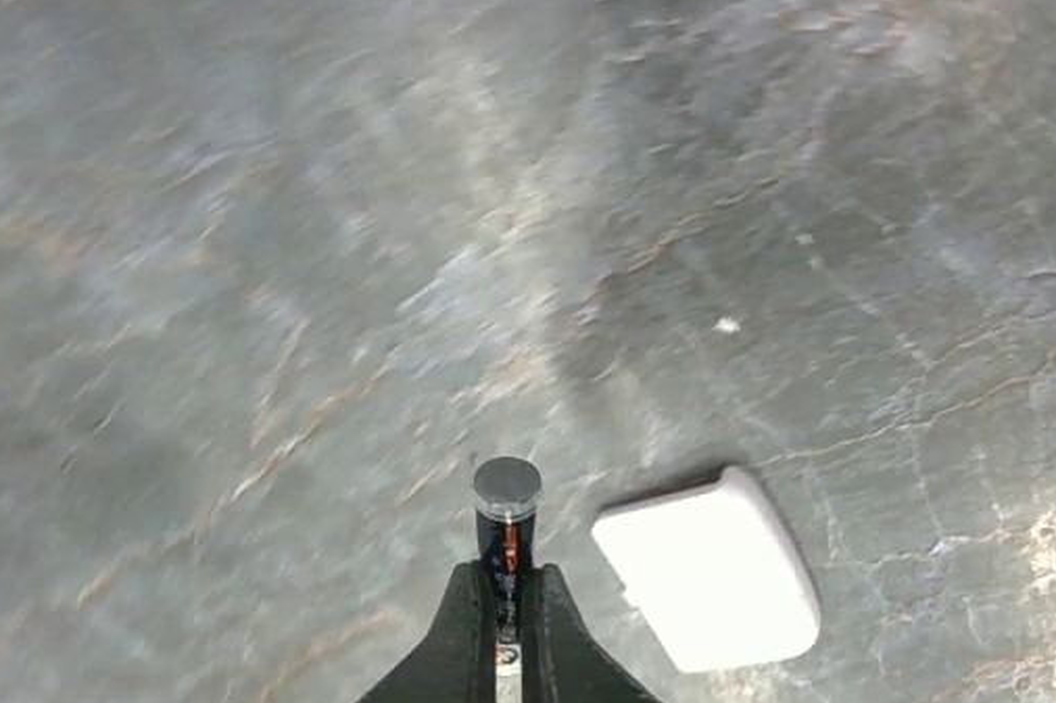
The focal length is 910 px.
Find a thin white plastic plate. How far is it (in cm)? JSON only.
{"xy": [696, 545], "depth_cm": 19.0}
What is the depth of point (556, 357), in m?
0.176
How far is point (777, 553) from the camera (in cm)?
18.7
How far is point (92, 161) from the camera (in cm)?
16.9
